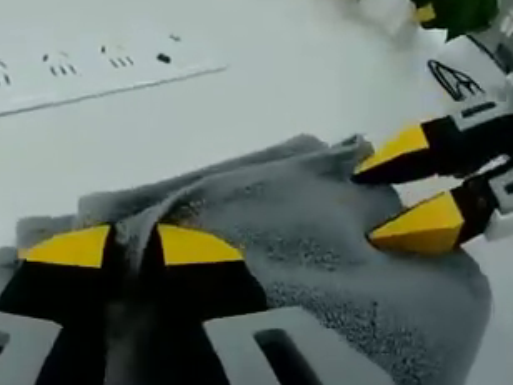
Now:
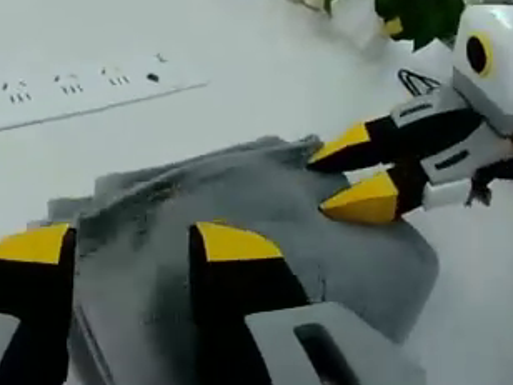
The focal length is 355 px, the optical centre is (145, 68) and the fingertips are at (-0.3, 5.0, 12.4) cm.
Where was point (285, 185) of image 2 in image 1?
[325, 204]
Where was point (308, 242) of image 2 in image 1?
[349, 274]
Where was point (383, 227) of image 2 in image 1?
[437, 258]
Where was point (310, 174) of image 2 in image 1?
[354, 187]
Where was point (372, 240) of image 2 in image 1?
[422, 273]
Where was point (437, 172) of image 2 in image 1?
[508, 196]
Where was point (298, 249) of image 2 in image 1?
[336, 281]
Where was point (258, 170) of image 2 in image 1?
[294, 185]
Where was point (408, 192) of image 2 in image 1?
[473, 220]
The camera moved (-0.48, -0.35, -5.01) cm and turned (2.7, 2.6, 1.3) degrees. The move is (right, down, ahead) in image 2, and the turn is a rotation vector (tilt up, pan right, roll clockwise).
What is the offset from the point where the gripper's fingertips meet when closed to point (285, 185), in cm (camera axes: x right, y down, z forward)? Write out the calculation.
Match in image 1: (325, 204)
Lens distortion: too large to triangulate
Depth by eye ~ 19.6 cm
Right of the camera ~ 8.6 cm
Down from the camera ~ 7.2 cm
Offset = (right, down, depth) - fingertips = (8.6, 7.2, 19.6) - (-0.3, 5.0, 12.4) = (8.9, 2.2, 7.2) cm
Between the fingers? no
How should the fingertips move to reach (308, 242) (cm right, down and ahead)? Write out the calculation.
Match in image 1: (349, 274)
Lens distortion: too large to triangulate
Depth by eye ~ 15.8 cm
Right of the camera ~ 8.8 cm
Down from the camera ~ 9.3 cm
Offset = (right, down, depth) - fingertips = (8.8, 9.3, 15.8) - (-0.3, 5.0, 12.4) = (9.1, 4.3, 3.4) cm
Between the fingers? no
